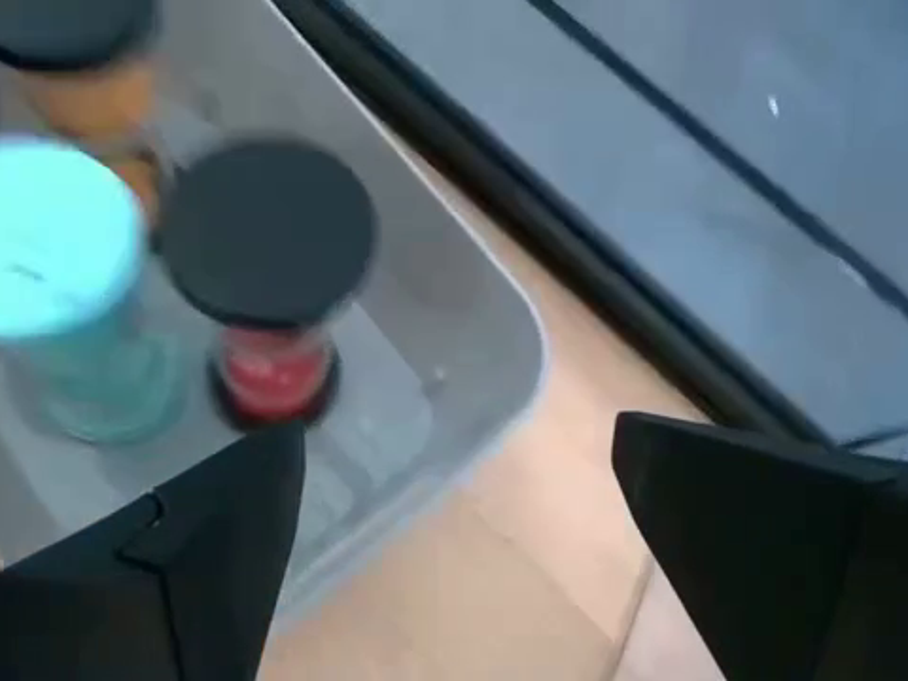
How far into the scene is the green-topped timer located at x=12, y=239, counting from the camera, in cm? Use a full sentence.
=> The scene depth at the green-topped timer located at x=12, y=239 is 12.0 cm.
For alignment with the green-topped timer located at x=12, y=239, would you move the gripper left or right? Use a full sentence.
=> Relative to my fingers, the green-topped timer located at x=12, y=239 is on my left.
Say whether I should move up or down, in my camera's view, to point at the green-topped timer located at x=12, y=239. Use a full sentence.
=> To point right at the green-topped timer located at x=12, y=239, the image-frame shift for the gripper is up.
